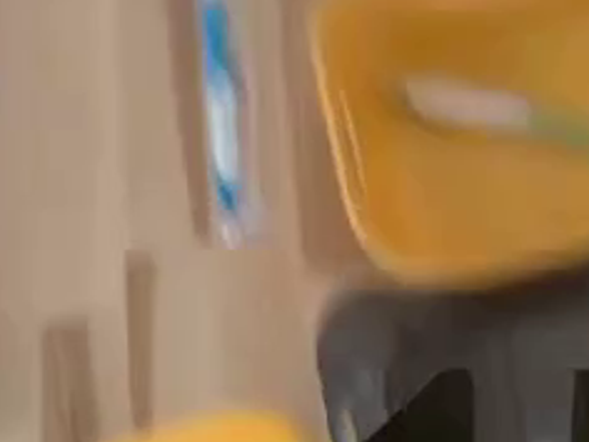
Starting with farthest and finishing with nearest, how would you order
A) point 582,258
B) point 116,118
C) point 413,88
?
point 116,118 > point 413,88 > point 582,258

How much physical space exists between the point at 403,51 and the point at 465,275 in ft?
0.36

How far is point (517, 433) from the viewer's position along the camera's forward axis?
1.096 ft

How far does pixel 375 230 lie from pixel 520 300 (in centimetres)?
7.3

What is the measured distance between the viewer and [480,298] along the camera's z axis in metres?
0.36

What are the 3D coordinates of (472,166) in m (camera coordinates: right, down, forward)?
(0.085, -0.026, 0.378)

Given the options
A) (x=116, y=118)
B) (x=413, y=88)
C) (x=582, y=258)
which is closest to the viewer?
(x=582, y=258)

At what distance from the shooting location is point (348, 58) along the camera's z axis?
357mm

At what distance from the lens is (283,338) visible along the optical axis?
1.237 feet

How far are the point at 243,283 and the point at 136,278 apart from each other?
2.09 inches

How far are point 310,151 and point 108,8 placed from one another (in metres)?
0.14

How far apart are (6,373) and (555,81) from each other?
295 millimetres

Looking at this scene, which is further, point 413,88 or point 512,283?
point 413,88

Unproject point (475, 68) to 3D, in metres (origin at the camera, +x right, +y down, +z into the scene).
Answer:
(0.088, -0.073, 0.386)

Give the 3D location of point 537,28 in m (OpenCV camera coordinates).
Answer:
(0.114, -0.090, 0.369)

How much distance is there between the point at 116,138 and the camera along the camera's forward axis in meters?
0.43

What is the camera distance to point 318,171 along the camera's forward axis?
0.40 metres

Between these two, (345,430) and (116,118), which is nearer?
(345,430)

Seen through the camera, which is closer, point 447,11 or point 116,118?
point 447,11

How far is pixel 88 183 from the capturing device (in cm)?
43.0

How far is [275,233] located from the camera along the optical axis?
39.5 centimetres

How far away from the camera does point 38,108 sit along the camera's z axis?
453mm

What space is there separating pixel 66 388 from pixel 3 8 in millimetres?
216
